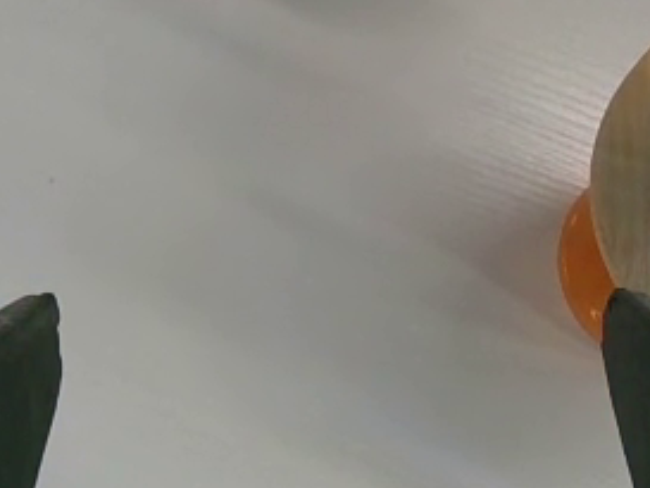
Prompt: I'd like the distance from the camera to the spot at (570, 144). Measure in m. Just the number.
Response: 0.409

Prompt: Estimate the camera's range to the spot at (625, 163). Measure in m. Just the number.
Response: 0.267

Prompt: I'm wondering how far the spot at (441, 74) is from the spot at (191, 379). Measure in m. Just the number.
Response: 0.174

